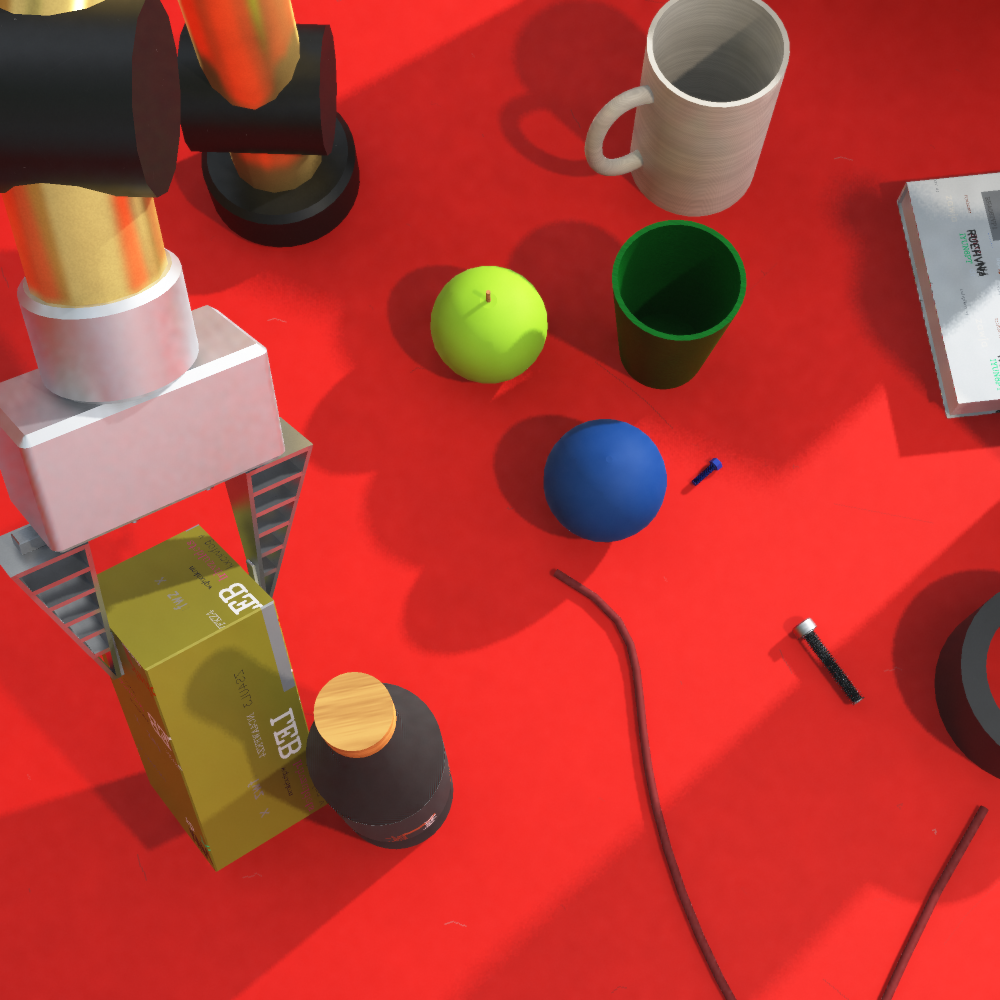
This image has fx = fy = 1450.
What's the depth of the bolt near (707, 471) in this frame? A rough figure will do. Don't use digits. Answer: eighty-two centimetres
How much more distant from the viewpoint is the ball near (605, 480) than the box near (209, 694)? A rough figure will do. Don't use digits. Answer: eleven centimetres
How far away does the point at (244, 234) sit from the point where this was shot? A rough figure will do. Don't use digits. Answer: eighty-six centimetres
